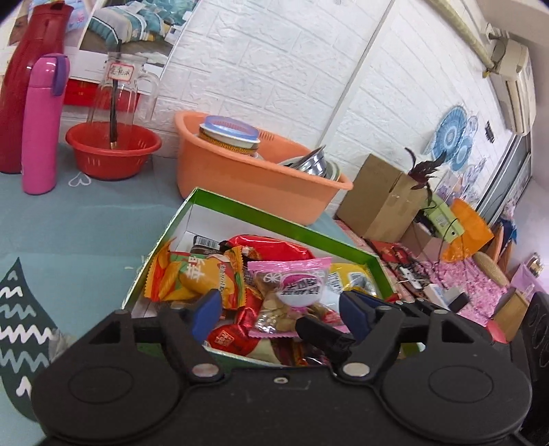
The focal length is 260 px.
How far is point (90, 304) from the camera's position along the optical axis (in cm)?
18.1

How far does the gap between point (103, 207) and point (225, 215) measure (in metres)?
0.180

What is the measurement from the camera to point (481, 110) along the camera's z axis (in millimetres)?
915

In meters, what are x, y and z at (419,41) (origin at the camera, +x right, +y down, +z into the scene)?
(0.444, -0.626, 0.554)

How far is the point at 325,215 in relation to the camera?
60.5cm

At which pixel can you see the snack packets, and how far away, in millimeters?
(295, 285), 203 millimeters

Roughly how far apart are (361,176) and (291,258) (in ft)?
2.075

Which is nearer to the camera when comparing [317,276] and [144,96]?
[317,276]

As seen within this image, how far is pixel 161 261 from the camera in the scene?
199 mm

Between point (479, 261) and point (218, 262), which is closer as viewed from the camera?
point (218, 262)

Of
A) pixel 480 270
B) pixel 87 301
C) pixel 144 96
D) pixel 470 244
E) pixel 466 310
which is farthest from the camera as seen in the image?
pixel 480 270

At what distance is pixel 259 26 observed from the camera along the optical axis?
15.93 inches

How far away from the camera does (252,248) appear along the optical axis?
261 millimetres

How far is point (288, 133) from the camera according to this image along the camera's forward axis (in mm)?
617

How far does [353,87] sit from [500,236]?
2592 mm

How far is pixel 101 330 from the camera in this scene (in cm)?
7.1

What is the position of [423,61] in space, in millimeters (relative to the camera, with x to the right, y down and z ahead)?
(477, -585, 612)

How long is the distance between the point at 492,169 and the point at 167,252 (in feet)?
7.141
